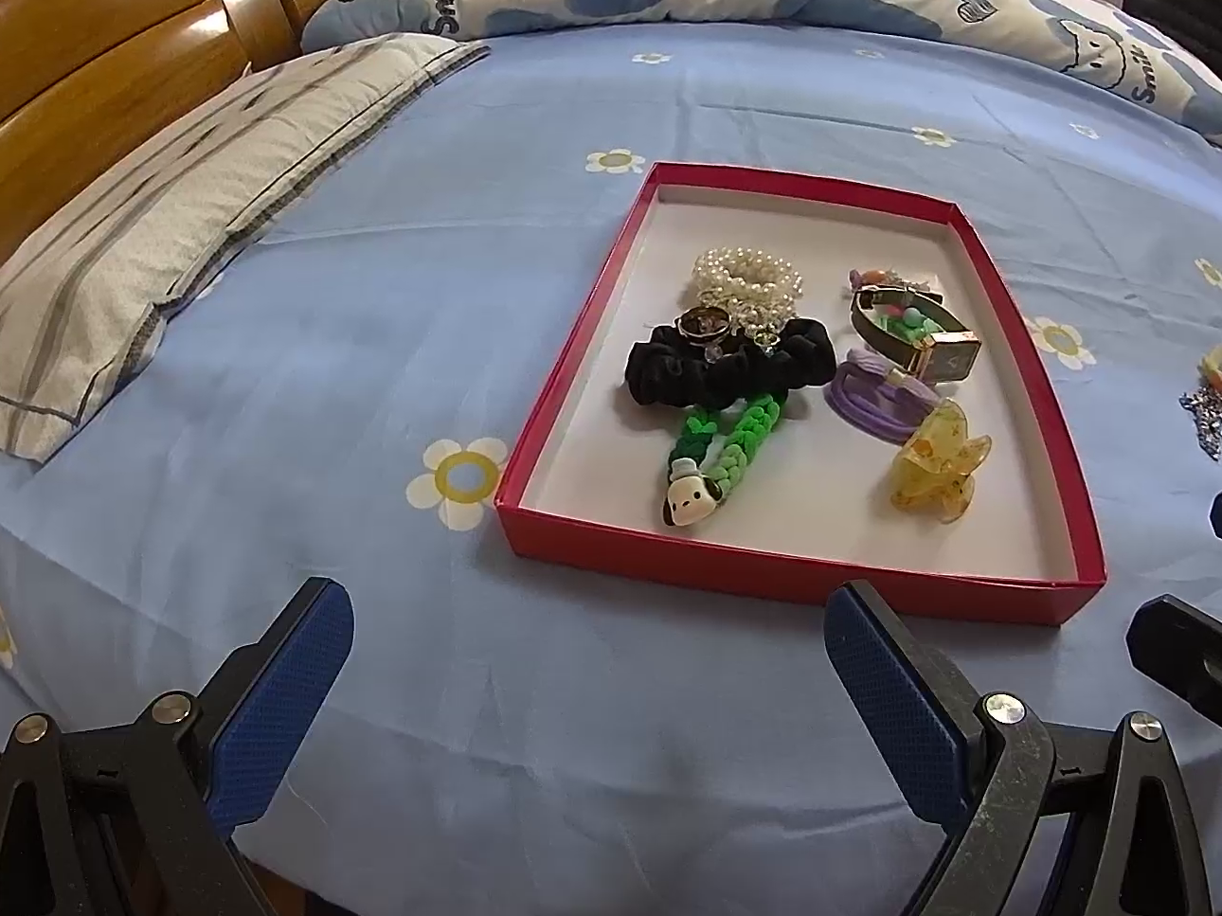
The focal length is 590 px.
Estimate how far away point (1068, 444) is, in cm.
17.7
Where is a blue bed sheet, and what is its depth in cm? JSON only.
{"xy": [607, 795], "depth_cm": 14.3}
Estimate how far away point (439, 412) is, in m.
0.25
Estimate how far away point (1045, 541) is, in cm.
17.6
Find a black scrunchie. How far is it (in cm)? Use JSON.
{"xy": [665, 372], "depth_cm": 22.5}
